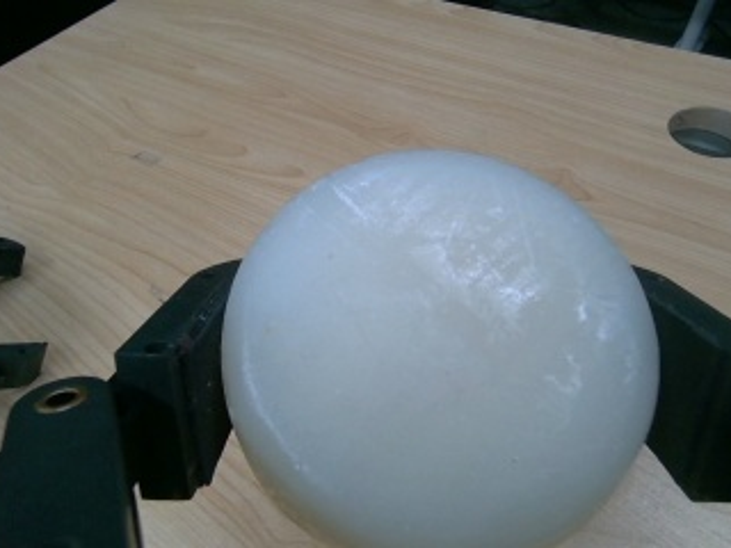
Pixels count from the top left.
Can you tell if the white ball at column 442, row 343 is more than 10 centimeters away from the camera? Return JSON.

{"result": false}

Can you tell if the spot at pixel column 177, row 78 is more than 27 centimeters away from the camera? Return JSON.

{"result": true}

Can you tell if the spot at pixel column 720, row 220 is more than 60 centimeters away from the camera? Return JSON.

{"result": false}

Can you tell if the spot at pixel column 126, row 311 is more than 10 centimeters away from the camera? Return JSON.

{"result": true}

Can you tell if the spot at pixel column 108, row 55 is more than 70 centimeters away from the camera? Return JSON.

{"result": false}

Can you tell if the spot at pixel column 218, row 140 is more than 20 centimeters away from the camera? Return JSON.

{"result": true}

